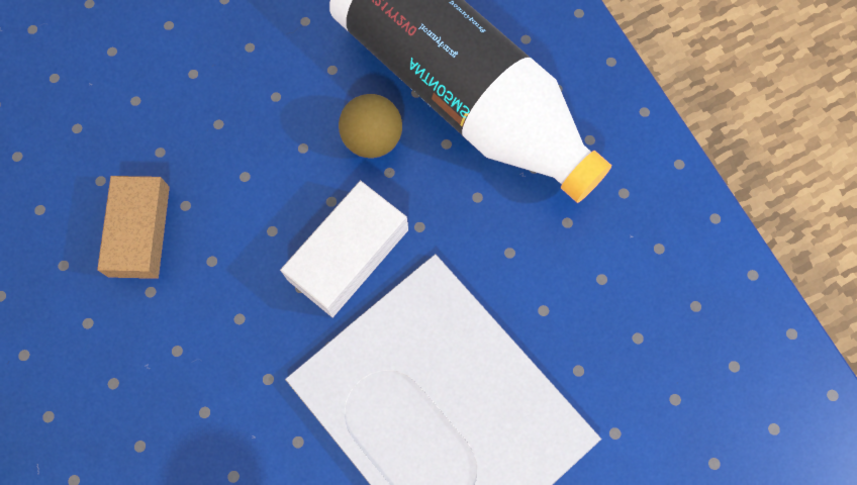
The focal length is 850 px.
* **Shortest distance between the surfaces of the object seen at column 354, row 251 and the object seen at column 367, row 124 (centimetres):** 2.0 centimetres
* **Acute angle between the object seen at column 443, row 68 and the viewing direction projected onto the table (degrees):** 42°
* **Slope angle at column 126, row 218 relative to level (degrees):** 0°
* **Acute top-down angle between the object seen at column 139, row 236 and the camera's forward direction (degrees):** 4°
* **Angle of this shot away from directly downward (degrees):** 16°
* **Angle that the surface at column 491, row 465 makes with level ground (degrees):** 0°
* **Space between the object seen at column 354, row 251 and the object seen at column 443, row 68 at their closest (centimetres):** 6.1 centimetres
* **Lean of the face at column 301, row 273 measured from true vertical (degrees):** 90°
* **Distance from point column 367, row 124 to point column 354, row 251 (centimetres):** 7.7 centimetres
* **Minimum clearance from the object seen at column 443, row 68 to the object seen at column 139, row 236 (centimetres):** 14.9 centimetres
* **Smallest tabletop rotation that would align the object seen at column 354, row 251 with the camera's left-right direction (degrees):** 51°
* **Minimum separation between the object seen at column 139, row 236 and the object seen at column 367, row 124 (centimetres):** 11.4 centimetres
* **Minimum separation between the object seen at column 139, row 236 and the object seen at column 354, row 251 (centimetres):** 8.0 centimetres
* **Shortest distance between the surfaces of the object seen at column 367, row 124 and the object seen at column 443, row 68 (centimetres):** 1.5 centimetres
